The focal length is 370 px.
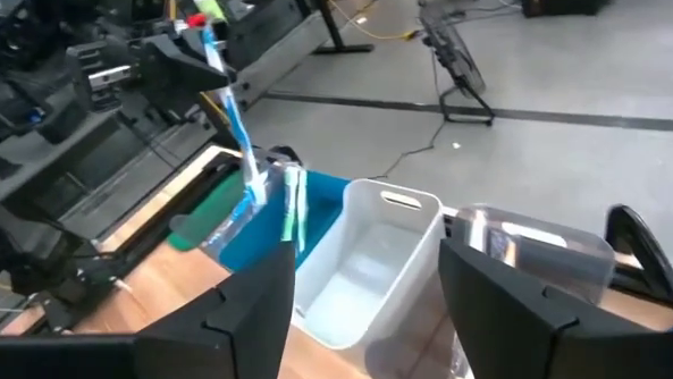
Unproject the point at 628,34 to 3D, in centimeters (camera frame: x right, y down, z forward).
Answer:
(164.0, -87.1, 203.6)

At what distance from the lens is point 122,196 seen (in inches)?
128.47

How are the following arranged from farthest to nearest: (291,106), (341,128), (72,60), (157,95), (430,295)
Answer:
(291,106) → (341,128) → (430,295) → (157,95) → (72,60)

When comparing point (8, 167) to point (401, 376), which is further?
point (8, 167)

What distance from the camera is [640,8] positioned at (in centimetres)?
216.2

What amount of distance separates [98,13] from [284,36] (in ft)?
14.42

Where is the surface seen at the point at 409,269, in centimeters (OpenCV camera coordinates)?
(7.1, 7.8, 35.8)

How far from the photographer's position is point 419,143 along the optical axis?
2.08 m

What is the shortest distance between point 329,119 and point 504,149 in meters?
1.33

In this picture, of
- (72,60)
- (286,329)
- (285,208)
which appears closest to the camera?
(286,329)

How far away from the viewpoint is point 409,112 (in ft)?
7.72

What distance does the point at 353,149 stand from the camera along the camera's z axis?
2.31m

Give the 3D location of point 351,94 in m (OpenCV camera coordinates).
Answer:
(0.118, -0.742, 2.877)

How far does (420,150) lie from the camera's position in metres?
2.03

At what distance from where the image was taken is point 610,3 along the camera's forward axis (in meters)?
2.33

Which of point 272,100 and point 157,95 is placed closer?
point 157,95

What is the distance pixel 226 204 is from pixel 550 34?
8.251ft

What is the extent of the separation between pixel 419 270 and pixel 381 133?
1.99 metres

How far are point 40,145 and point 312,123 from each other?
1909 mm

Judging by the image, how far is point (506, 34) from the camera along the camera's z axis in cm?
258.0

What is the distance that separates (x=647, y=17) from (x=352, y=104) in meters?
1.82

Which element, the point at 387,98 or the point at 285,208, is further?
the point at 387,98

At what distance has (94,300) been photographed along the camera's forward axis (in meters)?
0.66
